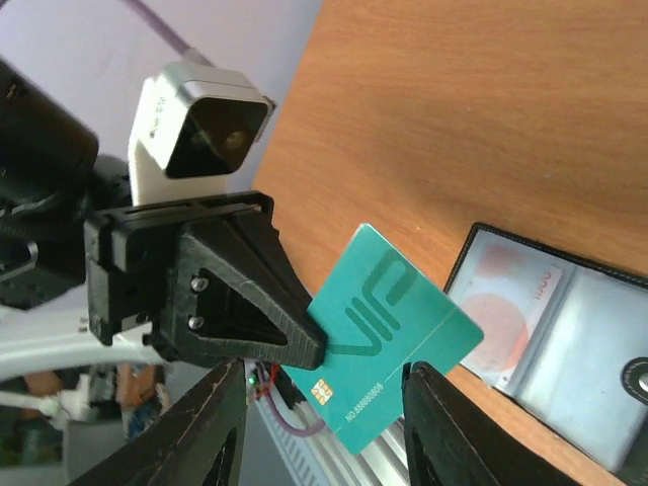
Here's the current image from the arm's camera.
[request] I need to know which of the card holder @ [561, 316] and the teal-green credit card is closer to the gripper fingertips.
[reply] the teal-green credit card
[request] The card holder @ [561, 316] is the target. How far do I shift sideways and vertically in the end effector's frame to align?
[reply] 144 mm to the right, then 74 mm down
